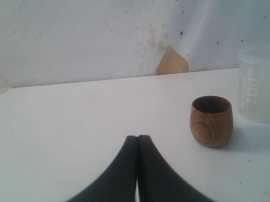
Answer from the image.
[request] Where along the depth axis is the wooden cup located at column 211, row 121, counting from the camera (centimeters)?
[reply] The camera sees the wooden cup located at column 211, row 121 at a depth of 34.9 cm.
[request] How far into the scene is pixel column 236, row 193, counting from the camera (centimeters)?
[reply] In this image, the depth of pixel column 236, row 193 is roughly 30.6 cm.
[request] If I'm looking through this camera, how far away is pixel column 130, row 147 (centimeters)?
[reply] From the viewpoint of this photo, pixel column 130, row 147 is 9.8 cm away.
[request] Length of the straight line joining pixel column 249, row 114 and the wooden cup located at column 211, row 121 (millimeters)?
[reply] The real-world distance between pixel column 249, row 114 and the wooden cup located at column 211, row 121 is approximately 138 mm.
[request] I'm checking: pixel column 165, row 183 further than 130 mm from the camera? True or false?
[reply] False.
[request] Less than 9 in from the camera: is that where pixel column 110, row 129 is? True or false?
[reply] False.
